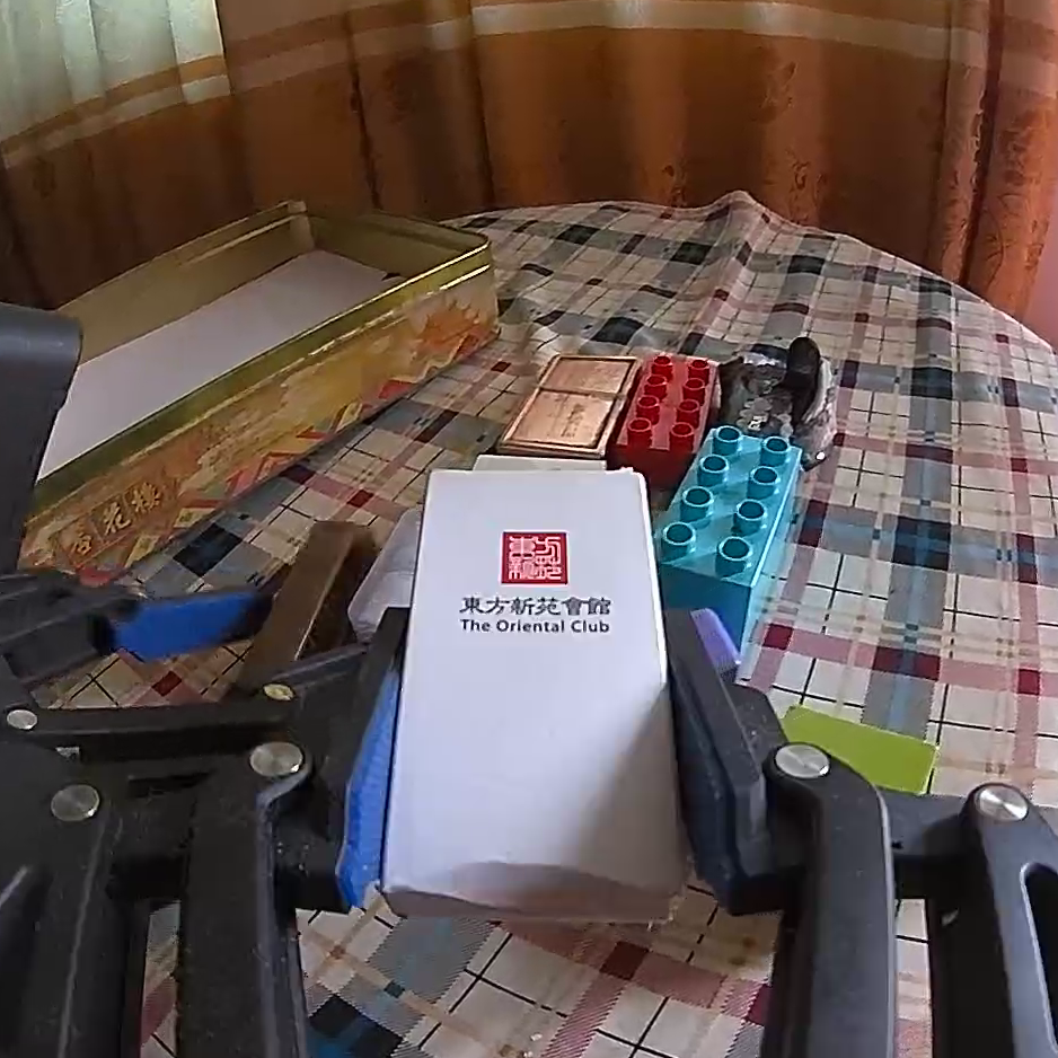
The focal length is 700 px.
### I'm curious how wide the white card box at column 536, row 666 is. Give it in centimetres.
Around 3.9 centimeters.

